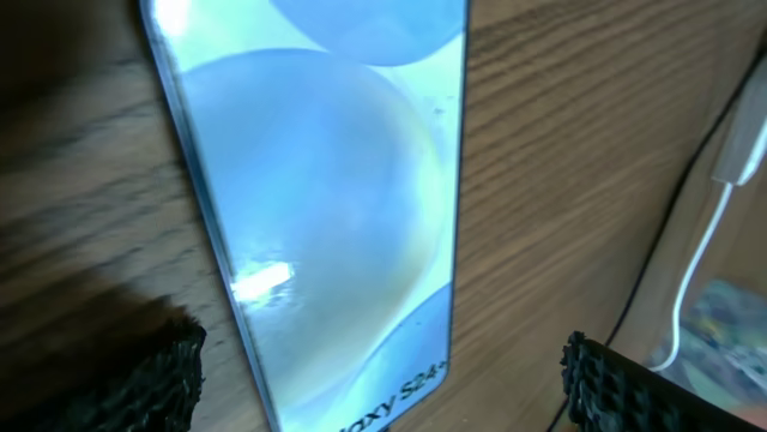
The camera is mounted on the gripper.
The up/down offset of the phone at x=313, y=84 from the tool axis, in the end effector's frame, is 61 mm up.
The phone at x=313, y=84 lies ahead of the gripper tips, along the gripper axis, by 16 mm.
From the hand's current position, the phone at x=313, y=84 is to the left.
